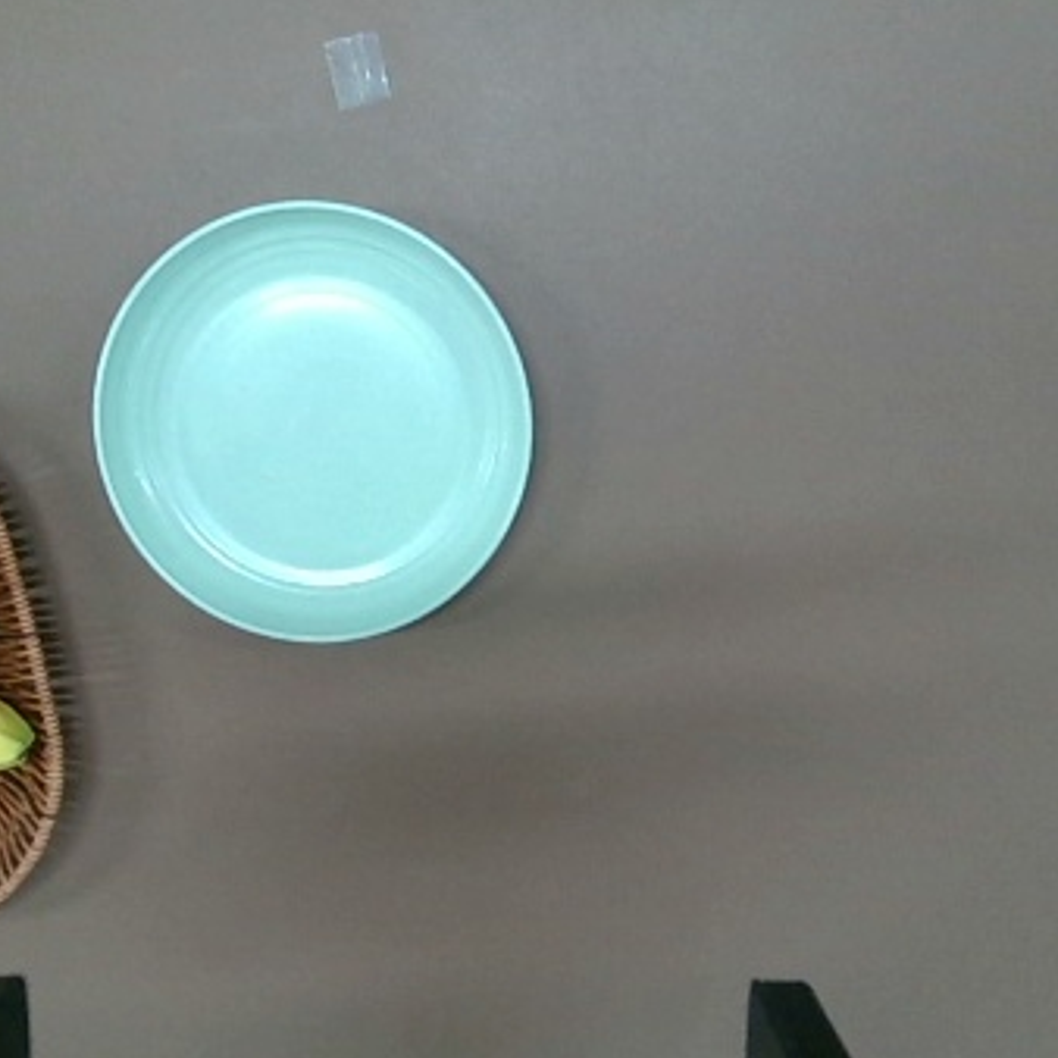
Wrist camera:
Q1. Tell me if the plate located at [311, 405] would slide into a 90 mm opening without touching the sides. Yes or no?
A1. No.

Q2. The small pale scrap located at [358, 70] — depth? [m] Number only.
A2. 0.535

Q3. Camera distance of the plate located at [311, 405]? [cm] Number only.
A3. 56.0

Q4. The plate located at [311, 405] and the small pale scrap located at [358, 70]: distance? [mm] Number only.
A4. 149

